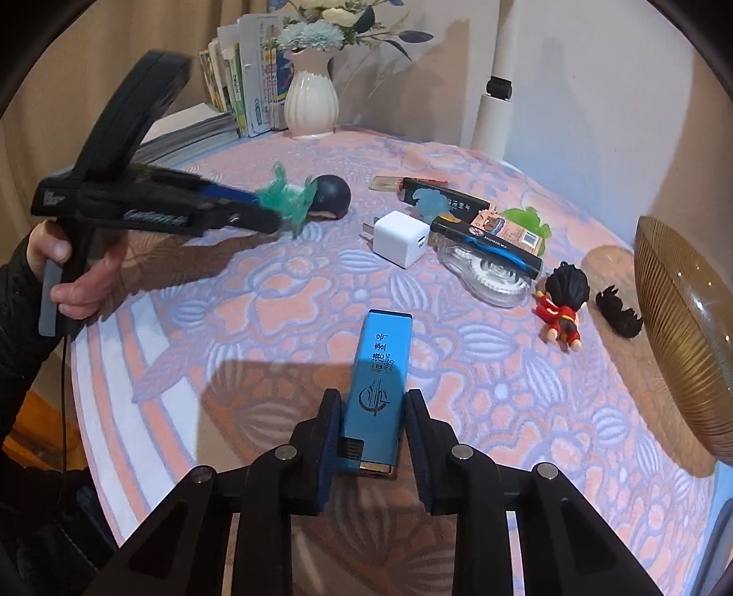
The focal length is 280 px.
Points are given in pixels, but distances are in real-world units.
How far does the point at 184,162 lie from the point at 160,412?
537mm

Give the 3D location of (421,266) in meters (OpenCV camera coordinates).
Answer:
(0.037, -0.022, 0.191)

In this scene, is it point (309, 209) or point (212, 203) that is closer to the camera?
point (212, 203)

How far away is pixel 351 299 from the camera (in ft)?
0.548

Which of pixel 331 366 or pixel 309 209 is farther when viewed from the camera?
pixel 309 209

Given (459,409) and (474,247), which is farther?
(474,247)

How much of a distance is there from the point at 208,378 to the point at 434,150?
0.363 metres

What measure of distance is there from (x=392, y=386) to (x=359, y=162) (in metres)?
0.300

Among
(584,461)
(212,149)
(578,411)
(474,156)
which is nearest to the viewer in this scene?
(584,461)

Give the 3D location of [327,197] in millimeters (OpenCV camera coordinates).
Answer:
(-30, -77, 206)

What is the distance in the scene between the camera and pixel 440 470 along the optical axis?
6.6 centimetres

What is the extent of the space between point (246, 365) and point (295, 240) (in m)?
0.109

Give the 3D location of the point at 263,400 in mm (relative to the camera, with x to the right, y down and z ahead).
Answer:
(-49, 47, 120)

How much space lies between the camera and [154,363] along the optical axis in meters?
0.128

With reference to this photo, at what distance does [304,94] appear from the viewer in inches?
14.11

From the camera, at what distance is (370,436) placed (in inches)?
4.01

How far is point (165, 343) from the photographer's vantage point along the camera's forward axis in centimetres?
13.9

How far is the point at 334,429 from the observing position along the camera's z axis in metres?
0.092

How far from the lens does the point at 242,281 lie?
176 mm

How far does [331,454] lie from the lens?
0.082 metres

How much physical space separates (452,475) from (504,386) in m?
0.080

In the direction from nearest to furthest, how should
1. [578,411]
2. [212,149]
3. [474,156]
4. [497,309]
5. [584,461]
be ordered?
[584,461] < [578,411] < [497,309] < [474,156] < [212,149]

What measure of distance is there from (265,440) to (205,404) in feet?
0.124
